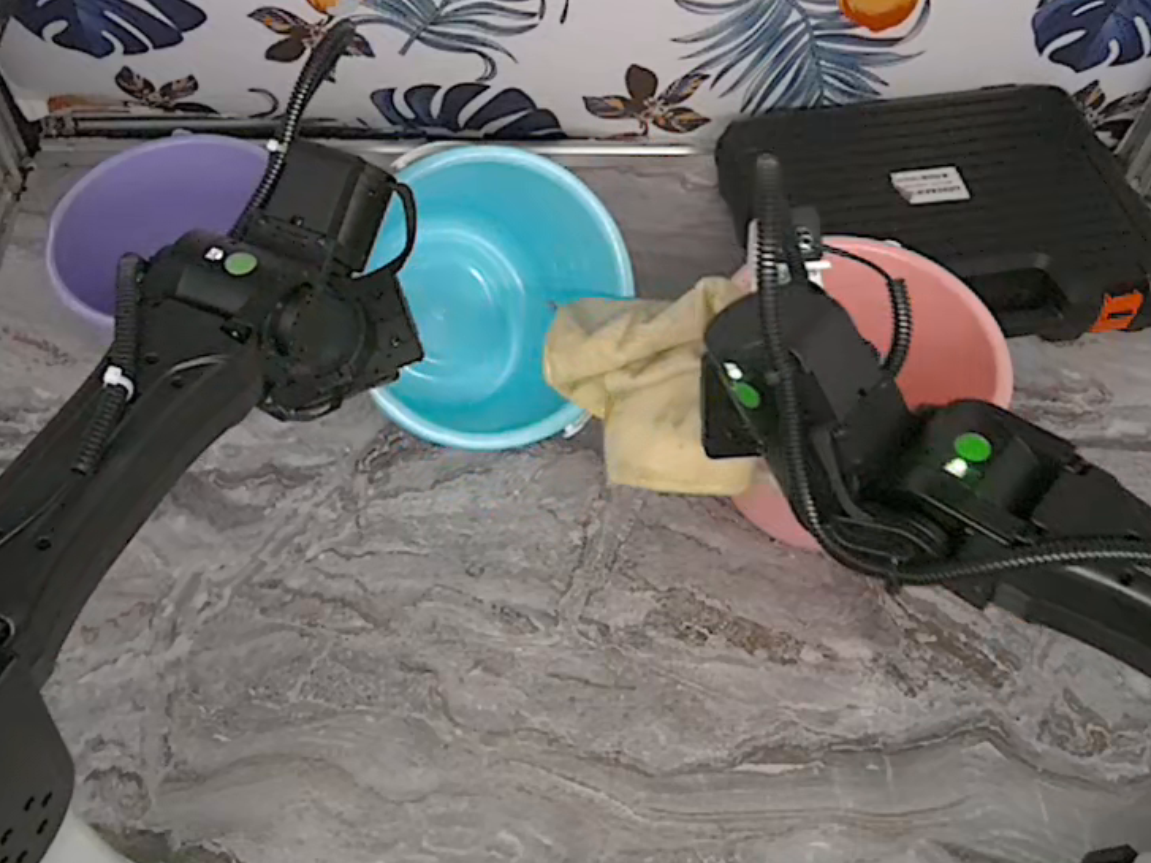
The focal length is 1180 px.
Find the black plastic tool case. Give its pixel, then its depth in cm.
(1021, 181), 111.9 cm
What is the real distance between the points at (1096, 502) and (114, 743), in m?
0.692
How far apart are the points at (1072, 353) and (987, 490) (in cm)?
63.7
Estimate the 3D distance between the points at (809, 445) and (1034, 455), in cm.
9.9
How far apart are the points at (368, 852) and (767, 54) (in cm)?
80.4
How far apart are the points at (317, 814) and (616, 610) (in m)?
0.266
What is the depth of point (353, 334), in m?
0.717
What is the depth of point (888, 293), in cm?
61.8
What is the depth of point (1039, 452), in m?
0.534
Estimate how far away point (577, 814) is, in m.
0.834
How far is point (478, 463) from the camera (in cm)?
100.7
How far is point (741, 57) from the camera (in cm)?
118.7
